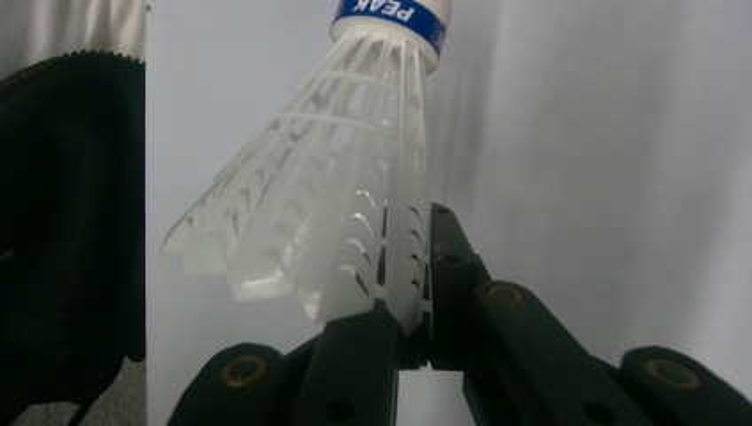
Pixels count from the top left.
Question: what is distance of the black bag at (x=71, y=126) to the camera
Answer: Roughly 17.4 cm.

